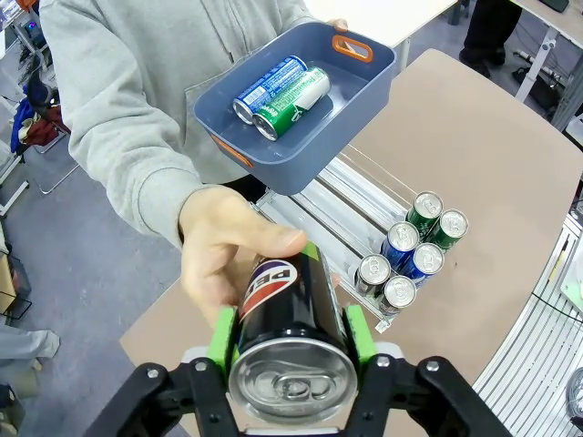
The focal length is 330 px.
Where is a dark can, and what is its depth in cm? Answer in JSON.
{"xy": [292, 377], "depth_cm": 11.2}
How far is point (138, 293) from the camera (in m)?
1.591
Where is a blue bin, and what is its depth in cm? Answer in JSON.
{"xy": [286, 164], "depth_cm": 38.0}
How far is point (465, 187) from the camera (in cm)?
67.8
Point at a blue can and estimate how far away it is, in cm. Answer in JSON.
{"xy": [292, 67], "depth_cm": 48.7}
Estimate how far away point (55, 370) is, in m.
1.431
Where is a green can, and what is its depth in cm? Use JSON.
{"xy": [280, 114], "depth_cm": 45.7}
